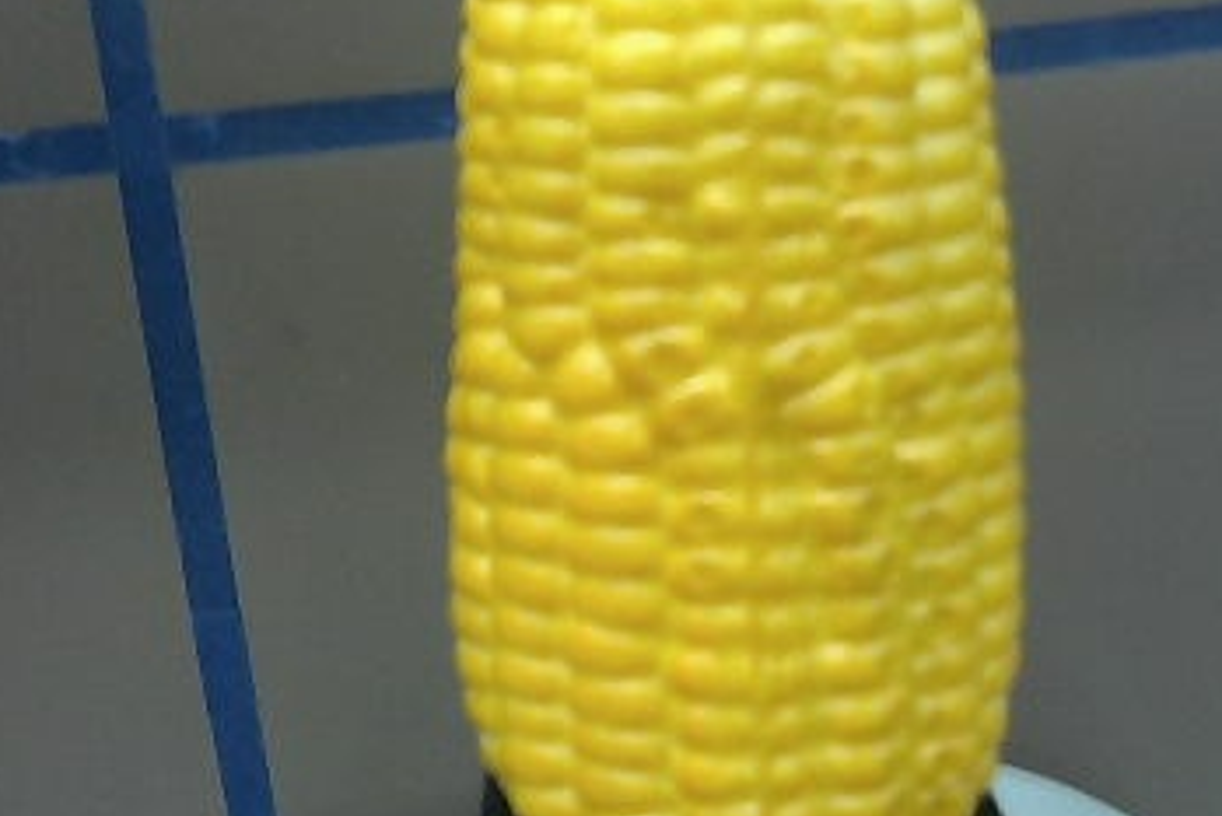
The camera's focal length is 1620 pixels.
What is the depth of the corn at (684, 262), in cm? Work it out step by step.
Real size ≈ 4.3 cm
Opposite edges: (456, 262), (1006, 262)
Size in the image = 1006 − 456 = 550 px
Depth = focal length × real size / size in the image = 1620 × 4.3 / 550 = 12.7 cm
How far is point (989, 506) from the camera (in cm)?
12.9
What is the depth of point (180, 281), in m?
0.311
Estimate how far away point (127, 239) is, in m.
0.308
